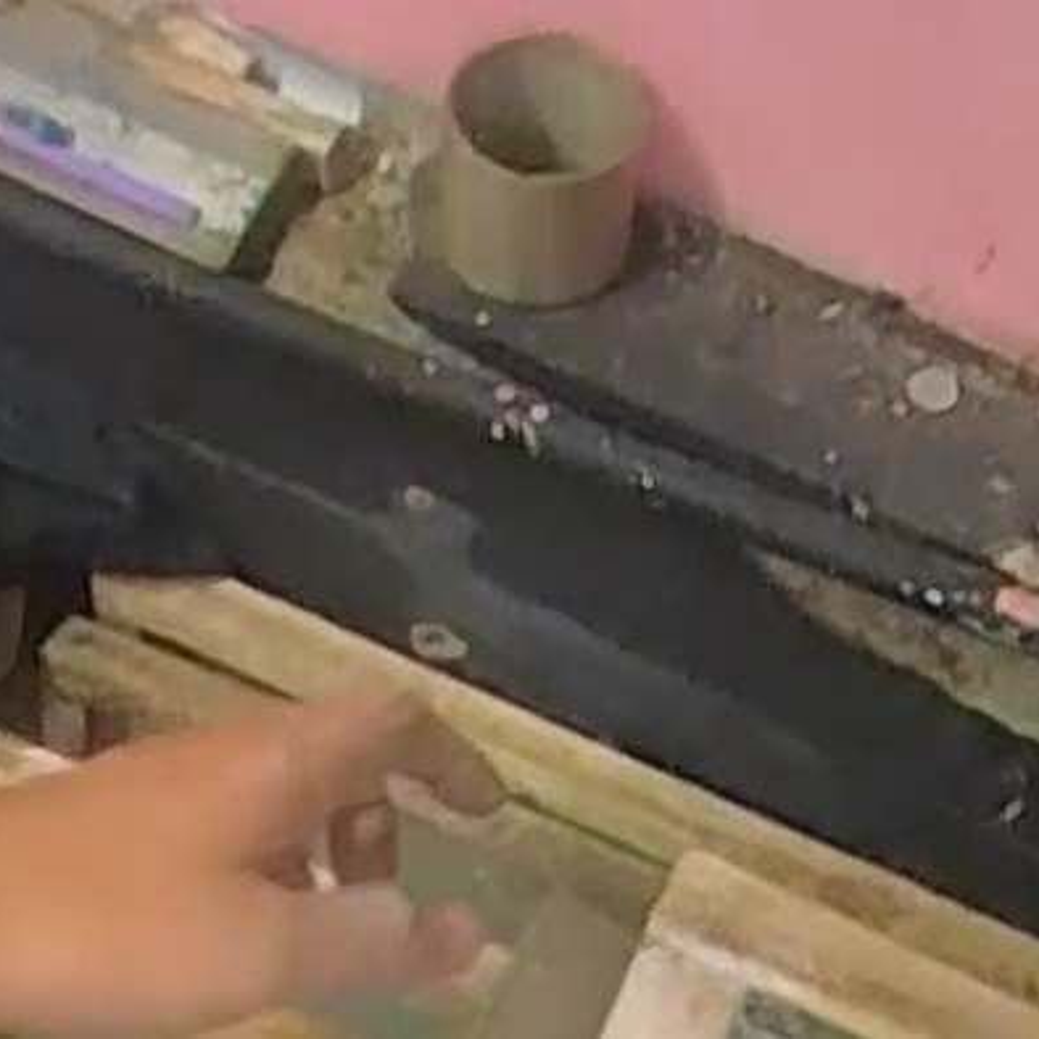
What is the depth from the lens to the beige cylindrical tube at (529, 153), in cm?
85.8
